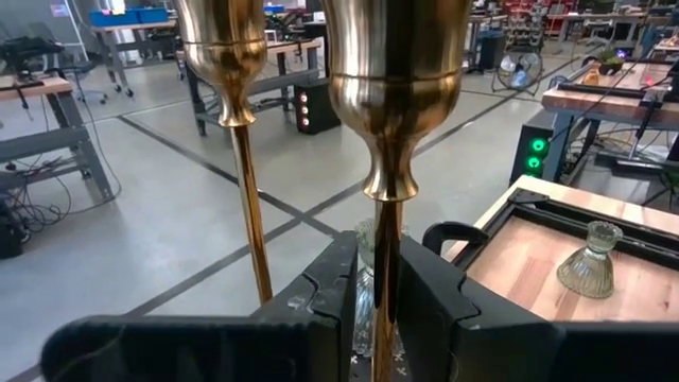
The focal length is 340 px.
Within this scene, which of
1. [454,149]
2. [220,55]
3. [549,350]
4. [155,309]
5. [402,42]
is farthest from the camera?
[454,149]

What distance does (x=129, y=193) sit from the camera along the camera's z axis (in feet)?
8.314

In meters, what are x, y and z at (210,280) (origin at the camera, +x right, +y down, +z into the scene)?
(-0.664, 0.438, 1.731)

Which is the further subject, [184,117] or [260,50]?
[184,117]

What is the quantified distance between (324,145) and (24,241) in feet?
7.257

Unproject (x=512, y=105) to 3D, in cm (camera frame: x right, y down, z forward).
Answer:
(205.2, -106.0, 410.0)

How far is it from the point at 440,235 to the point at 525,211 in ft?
0.644

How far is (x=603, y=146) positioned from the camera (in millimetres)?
2268

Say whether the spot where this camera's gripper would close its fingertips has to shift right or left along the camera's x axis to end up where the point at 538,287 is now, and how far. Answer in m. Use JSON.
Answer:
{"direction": "right", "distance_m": 0.270}

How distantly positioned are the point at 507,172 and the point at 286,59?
9.031ft

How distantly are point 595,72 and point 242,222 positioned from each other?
203.5 cm

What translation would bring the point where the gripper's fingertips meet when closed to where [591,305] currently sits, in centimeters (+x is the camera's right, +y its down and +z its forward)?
(32.4, 13.0, 34.5)

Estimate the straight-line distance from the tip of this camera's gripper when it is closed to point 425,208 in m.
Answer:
2.170

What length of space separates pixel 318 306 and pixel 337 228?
2018 mm

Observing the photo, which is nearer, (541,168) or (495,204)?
(495,204)

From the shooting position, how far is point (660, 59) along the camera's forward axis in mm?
1665

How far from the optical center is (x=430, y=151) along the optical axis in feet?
9.791

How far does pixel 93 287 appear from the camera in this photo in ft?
5.581

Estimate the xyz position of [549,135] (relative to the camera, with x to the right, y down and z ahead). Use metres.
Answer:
(1.191, -0.337, 1.962)

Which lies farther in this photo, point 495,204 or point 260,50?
point 495,204

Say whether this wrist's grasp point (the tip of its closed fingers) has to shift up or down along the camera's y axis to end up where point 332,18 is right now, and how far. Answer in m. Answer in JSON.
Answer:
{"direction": "up", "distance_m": 0.054}

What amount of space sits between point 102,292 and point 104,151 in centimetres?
208.7

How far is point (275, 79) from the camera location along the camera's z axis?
11.510ft

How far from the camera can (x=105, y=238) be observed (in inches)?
80.89

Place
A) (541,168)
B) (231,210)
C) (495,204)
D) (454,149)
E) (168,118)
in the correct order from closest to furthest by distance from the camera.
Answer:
(495,204) → (541,168) → (231,210) → (454,149) → (168,118)

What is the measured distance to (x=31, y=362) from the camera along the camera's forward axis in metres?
1.349

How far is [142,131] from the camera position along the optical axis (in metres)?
3.710
